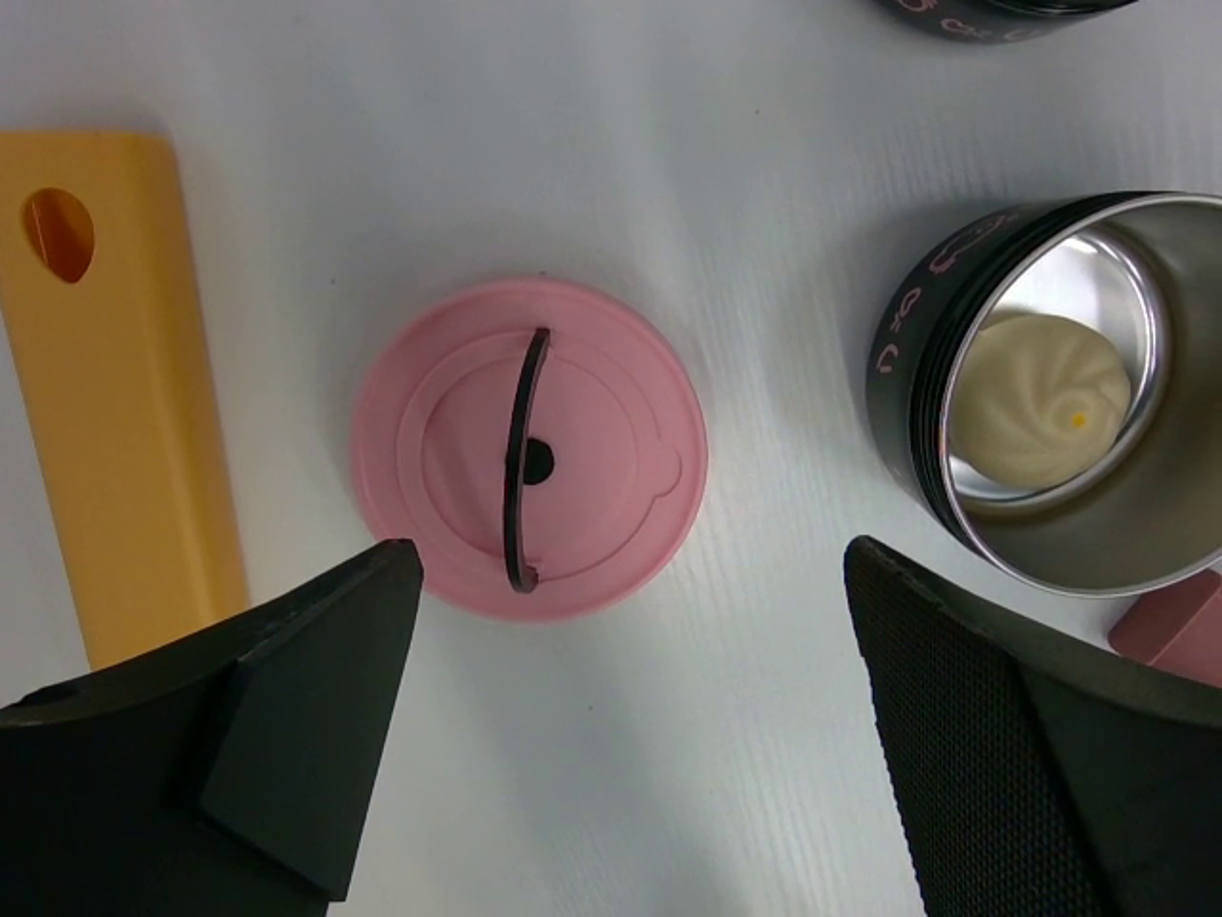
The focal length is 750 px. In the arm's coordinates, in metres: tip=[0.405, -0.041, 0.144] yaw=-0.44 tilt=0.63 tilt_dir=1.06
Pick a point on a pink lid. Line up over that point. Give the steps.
Pink lid: at (608, 472)
Spot straight below the gripper: (614, 438)
Error right in the picture ~ -0.002 m
Error up in the picture ~ -0.012 m
Picture right, in the arm's axes = (cos(yaw), sin(yaw)) = (cos(-0.44), sin(-0.44)) = (0.905, -0.426)
Picture up, in the arm's axes = (-sin(yaw), cos(yaw)) = (0.426, 0.905)
Move = error right * picture right + error up * picture up = -0.002 * (0.905, -0.426) + (-0.012) * (0.426, 0.905) = (-0.007, -0.010) m
Goal = tip + move = (0.405, -0.041) + (-0.007, -0.010) = (0.398, -0.051) m
Distance to move = sqrt((-0.007)**2 + (-0.010)**2) = 0.012 m
Lined up already (within 0.02 m)? 0.012 < 0.02, so yes
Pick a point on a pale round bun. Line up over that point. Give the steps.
Pale round bun: at (1045, 390)
Spot straight below the gripper: (614, 438)
Error right in the picture ~ 0.136 m
Error up in the picture ~ 0.018 m
Picture right, in the arm's axes = (cos(yaw), sin(yaw)) = (cos(-0.44), sin(-0.44)) = (0.905, -0.426)
Picture up, in the arm's axes = (-sin(yaw), cos(yaw)) = (0.426, 0.905)
Move = error right * picture right + error up * picture up = 0.136 * (0.905, -0.426) + 0.018 * (0.426, 0.905) = (0.131, -0.042) m
Goal = tip + move = (0.405, -0.041) + (0.131, -0.042) = (0.536, -0.083) m
Distance to move = sqrt(0.131**2 + (-0.042)**2) = 0.138 m
Lined up already (within 0.02 m)? 0.138 >= 0.02, so no
